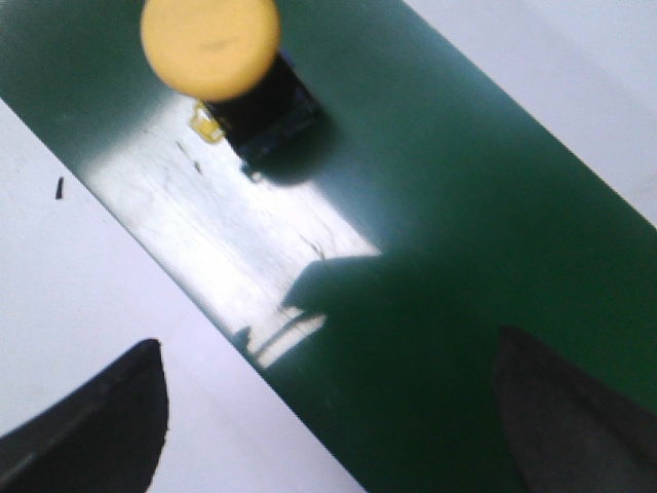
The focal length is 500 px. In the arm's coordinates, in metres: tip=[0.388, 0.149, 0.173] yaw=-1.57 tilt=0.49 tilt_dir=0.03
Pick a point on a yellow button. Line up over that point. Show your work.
Yellow button: at (210, 48)
Spot straight below the gripper: (341, 343)
Error right in the image ≈ -0.024 m
Error up in the image ≈ 0.069 m
Image right, in the arm's axes = (cos(yaw), sin(yaw)) = (cos(-1.57), sin(-1.57)) = (0.001, -1.000)
Image up, in the arm's axes = (-sin(yaw), cos(yaw)) = (1.000, 0.001)
Move = error right × image right + error up × image up = -0.024 × (0.001, -1.000) + 0.069 × (1.000, 0.001) = (0.069, 0.024) m
Target = tip + move = (0.388, 0.149) + (0.069, 0.024) = (0.457, 0.173) m
Distance to move = √(0.069² + 0.024²) = 0.073 m
Already lined up (within 0.02 m)? 0.073 ≥ 0.02, so no
